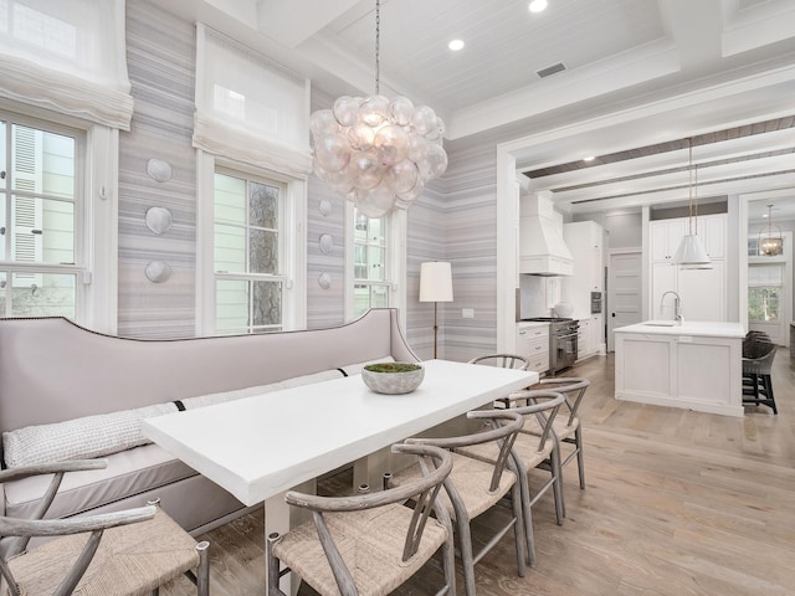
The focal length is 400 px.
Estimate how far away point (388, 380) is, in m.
1.99
